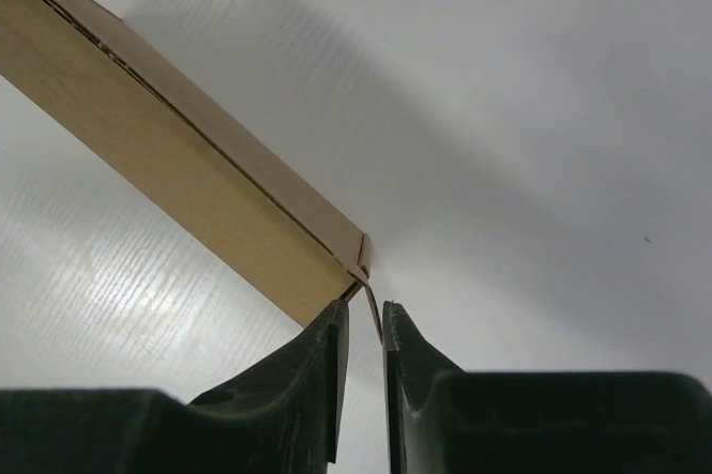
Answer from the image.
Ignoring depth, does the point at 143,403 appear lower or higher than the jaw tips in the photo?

lower

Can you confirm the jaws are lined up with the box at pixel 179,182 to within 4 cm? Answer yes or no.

no

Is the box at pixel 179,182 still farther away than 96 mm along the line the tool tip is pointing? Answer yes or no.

no

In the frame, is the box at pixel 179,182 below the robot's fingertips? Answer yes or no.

no

